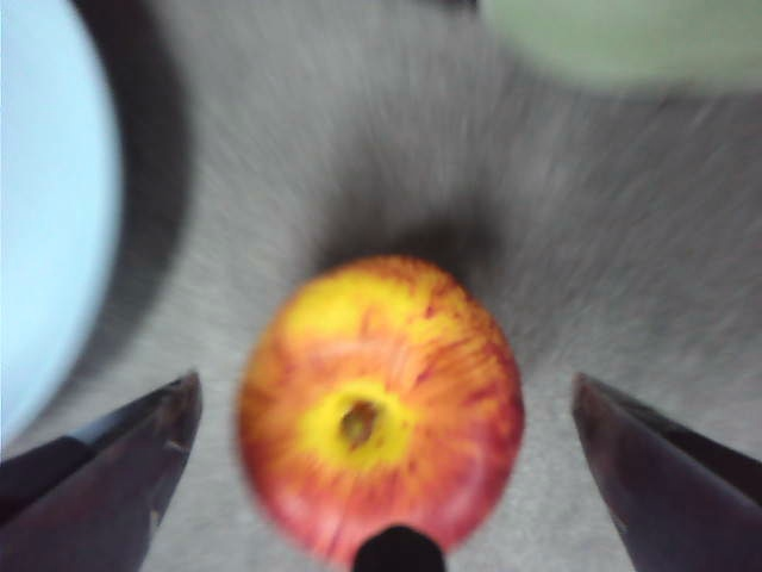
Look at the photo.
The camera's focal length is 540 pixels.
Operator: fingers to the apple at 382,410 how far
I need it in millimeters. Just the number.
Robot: 16
